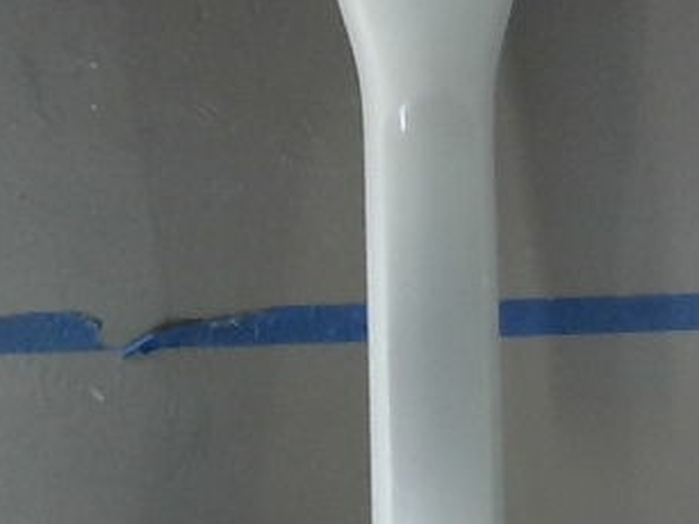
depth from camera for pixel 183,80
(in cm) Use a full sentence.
Pixel 183,80 sits 23.5 cm from the camera.
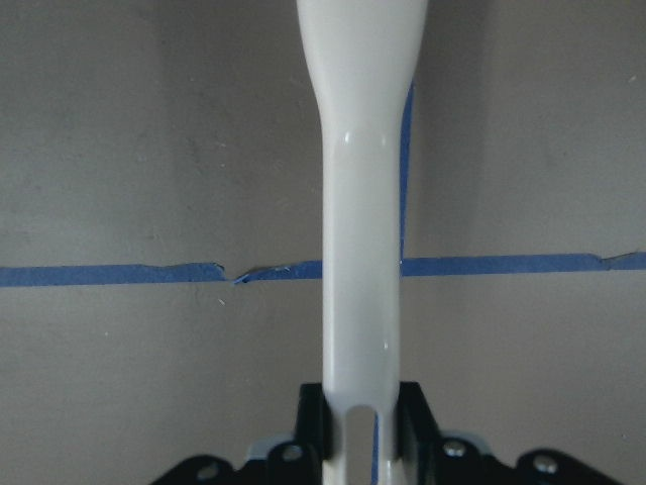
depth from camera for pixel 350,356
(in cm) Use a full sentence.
Pixel 350,356 sits 14.0 cm from the camera.
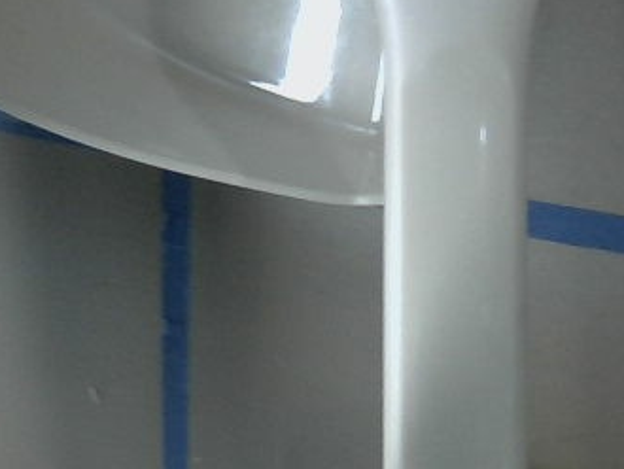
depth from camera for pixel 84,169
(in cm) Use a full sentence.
Pixel 84,169 sits 26.3 cm from the camera.
